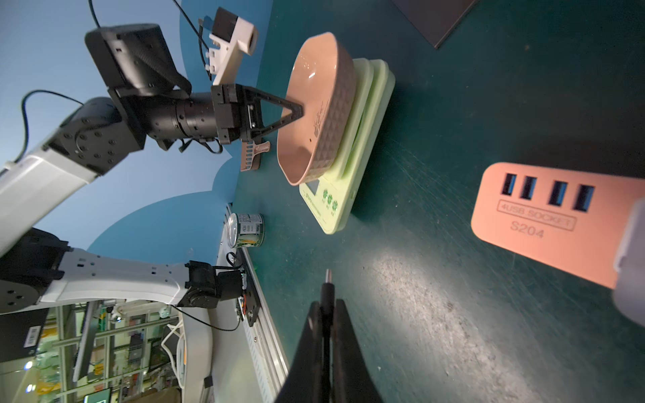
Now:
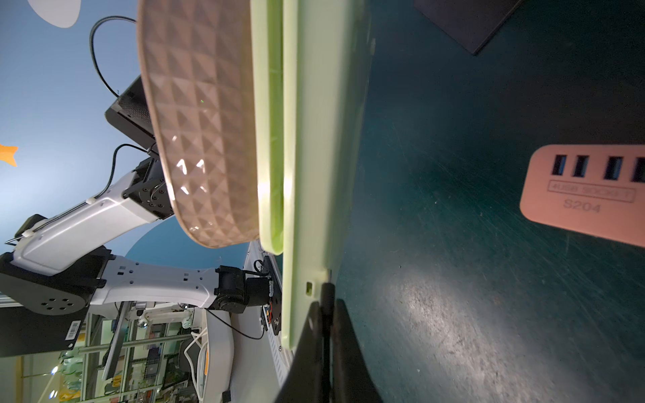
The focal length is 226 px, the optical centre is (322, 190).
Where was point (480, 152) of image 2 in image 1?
[439, 157]
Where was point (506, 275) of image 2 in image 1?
[458, 284]
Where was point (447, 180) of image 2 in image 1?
[408, 184]
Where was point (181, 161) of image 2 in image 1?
moved
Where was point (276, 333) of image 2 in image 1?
[251, 325]
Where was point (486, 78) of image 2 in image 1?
[447, 76]
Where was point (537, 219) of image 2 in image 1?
[486, 238]
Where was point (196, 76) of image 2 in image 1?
moved
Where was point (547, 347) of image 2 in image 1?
[491, 354]
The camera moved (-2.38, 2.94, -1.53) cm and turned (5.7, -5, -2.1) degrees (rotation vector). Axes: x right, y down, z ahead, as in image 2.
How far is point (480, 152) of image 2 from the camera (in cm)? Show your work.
Match in image 1: (439, 157)
Lens distortion: small
With the camera's turn undone = (439, 157) rotated by (-5.7, 5, 2.1) degrees = (465, 183)
Disparity in y = 183 - 152 = 31 px
Pixels from centre = 183 - 190 = -7 px
Depth = (focal length · move down - pixels from centre · move ahead) / disparity = (226 · 2.94 - (-7) · (-1.53)) / 31 = (664.44 - 10.71) / 31 = 653.73 / 31 = 21.1 cm
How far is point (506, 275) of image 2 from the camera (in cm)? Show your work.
Match in image 1: (458, 284)
Lens distortion: small
With the camera's turn undone = (458, 284) rotated by (-5.7, 5, 2.1) degrees = (490, 324)
Disparity in y = 324 - 275 = 49 px
Pixels from centre = 324 - 190 = 134 px
Depth = (focal length · move down - pixels from centre · move ahead) / disparity = (226 · 2.94 - 134 · (-1.53)) / 49 = (664.44 - (-205.02)) / 49 = 869.46 / 49 = 17.7 cm
